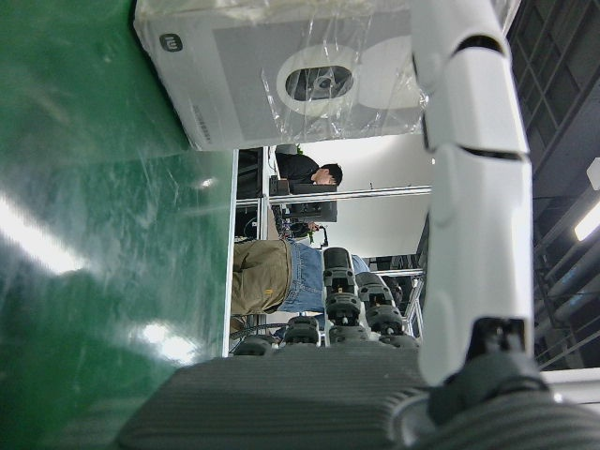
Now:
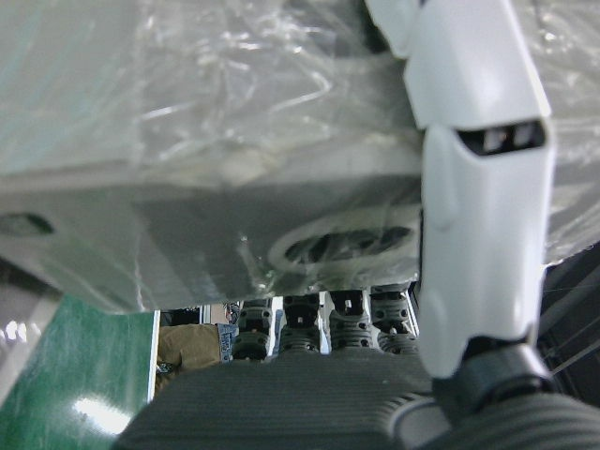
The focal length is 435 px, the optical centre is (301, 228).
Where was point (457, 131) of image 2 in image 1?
moved
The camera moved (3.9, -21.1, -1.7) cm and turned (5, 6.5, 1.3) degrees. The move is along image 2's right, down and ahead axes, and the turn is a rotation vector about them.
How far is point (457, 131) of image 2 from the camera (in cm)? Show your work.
Same point in image 1: it moved, so can't triangulate
Estimated depth ≈ 10.8 cm
